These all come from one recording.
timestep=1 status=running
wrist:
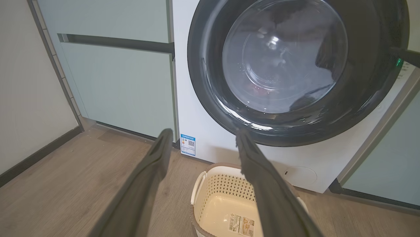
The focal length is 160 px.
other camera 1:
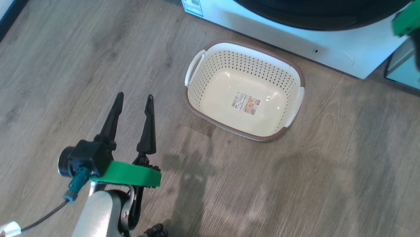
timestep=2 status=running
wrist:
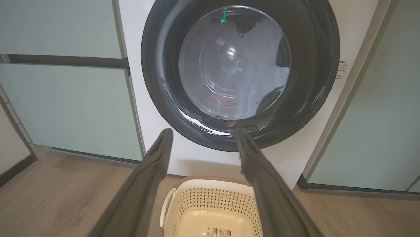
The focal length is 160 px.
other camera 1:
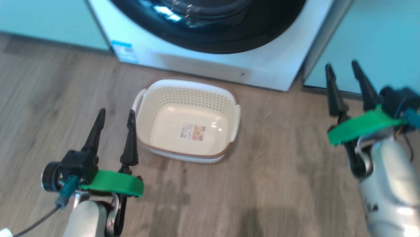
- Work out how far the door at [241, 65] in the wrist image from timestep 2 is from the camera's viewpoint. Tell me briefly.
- Close to 0.438 metres.
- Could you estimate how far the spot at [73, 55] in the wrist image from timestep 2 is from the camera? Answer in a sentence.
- I'd estimate 0.475 metres.
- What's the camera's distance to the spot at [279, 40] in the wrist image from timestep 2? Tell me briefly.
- Roughly 0.377 metres from the viewpoint.
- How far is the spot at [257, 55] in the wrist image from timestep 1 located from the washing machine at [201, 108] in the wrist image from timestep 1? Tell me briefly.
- Straight line: 0.247 metres.
